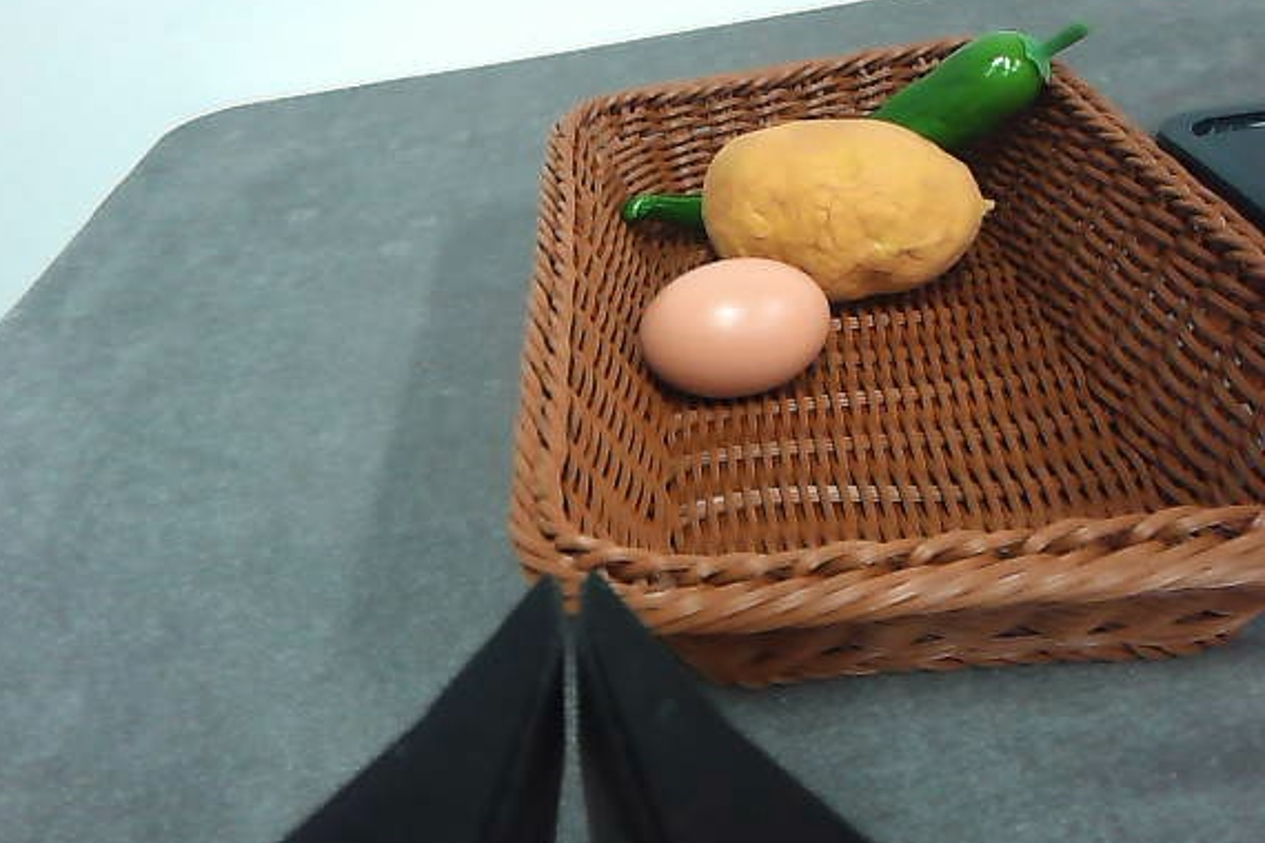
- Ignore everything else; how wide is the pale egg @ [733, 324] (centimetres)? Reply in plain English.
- Side to side, the width of the pale egg @ [733, 324] is about 6.0 cm.
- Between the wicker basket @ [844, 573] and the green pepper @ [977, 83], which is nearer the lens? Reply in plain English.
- Looking at the green pepper @ [977, 83] and the wicker basket @ [844, 573], what sits nearer the lens is the wicker basket.
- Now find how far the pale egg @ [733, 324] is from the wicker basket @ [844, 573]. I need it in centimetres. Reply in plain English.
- In the real scene, the wicker basket @ [844, 573] and the pale egg @ [733, 324] are separated by 12.0 cm, point to point.
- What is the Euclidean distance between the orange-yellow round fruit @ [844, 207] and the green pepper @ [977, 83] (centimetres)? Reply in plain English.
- The orange-yellow round fruit @ [844, 207] and the green pepper @ [977, 83] sit about 8.7 cm from each other.
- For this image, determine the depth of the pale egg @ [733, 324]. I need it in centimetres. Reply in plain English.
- The pale egg @ [733, 324] appears at a camera distance of 30.1 cm.
